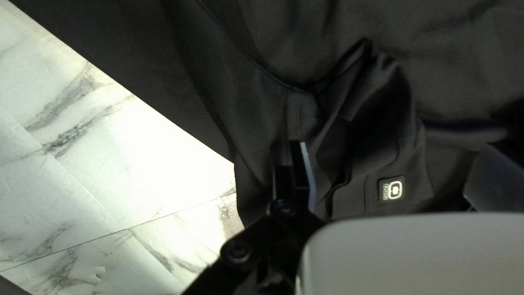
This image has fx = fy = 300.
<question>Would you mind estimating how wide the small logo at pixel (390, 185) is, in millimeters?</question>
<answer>22 mm</answer>
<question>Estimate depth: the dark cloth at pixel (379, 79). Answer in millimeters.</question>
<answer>189 mm</answer>
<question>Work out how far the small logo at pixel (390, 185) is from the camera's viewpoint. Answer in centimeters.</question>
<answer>24.3 cm</answer>
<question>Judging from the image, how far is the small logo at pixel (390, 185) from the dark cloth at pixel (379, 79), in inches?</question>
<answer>3.8 in</answer>
